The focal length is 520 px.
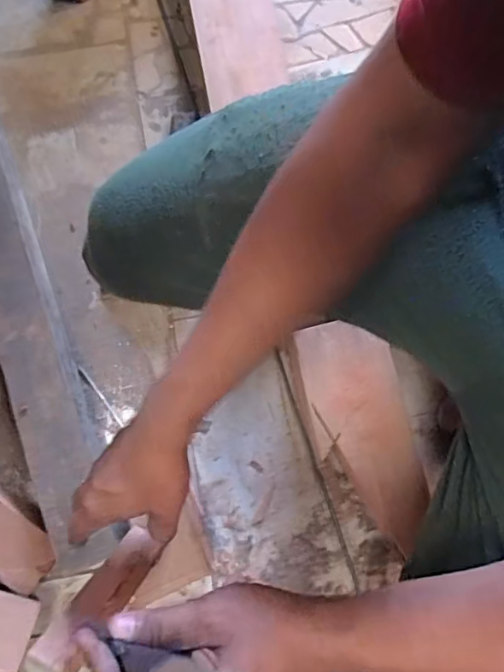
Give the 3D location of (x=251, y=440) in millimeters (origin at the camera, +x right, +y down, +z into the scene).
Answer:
(-2, 124, 642)

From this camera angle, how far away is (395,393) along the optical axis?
58.8cm

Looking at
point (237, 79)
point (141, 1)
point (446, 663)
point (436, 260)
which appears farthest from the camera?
point (141, 1)

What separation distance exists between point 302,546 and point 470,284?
15.76 inches

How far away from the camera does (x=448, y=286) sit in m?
0.365

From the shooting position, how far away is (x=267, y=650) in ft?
1.025

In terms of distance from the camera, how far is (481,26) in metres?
0.205

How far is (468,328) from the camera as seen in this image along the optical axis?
369mm

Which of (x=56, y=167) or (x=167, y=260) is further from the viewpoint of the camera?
(x=56, y=167)

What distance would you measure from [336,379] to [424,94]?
39.1cm

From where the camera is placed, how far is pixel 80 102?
70.4cm

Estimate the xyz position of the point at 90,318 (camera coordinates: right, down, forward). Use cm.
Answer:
(-20.8, -2.4, 65.7)

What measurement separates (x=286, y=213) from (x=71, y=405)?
1.412ft

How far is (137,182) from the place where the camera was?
36.9 centimetres

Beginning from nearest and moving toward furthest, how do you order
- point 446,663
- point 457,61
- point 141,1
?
point 457,61
point 446,663
point 141,1

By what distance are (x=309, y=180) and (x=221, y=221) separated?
0.107 metres

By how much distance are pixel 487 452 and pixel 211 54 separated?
0.559m

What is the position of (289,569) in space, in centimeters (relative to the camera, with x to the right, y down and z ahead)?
(4.2, 26.9, 62.6)

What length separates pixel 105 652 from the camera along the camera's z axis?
12.24 inches

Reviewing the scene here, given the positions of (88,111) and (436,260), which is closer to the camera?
(436,260)

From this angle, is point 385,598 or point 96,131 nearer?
point 385,598

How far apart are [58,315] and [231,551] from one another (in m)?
0.354

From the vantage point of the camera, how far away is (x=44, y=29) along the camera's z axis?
726 mm
